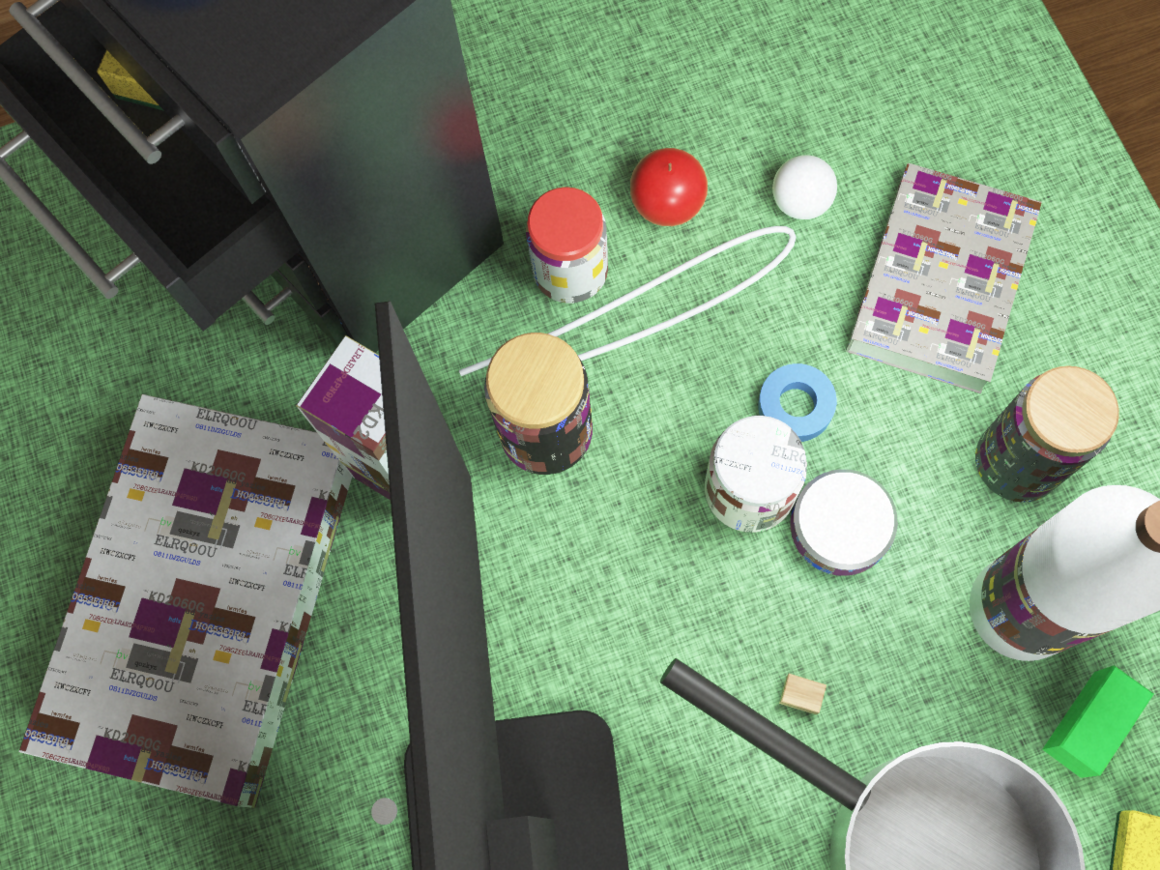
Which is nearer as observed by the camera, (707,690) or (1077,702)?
(707,690)

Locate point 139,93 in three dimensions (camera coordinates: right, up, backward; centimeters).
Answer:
(-33.5, 26.0, -100.1)

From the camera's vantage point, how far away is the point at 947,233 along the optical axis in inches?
45.28

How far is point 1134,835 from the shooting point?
100.3 centimetres

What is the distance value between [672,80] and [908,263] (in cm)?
28.9

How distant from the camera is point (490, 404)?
1.02 m

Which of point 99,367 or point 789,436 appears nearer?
point 789,436

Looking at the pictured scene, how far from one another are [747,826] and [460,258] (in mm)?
535

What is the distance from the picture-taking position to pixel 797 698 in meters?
1.05

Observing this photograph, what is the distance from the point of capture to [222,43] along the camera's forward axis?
0.82 metres

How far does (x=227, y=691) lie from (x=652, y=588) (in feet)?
1.16

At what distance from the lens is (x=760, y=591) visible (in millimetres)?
1099

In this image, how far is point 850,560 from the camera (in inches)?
42.05

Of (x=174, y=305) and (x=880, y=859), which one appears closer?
(x=880, y=859)

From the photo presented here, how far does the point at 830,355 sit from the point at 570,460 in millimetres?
250

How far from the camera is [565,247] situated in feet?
3.55

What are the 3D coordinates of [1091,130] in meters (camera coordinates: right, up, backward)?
(0.471, 0.281, -1.210)
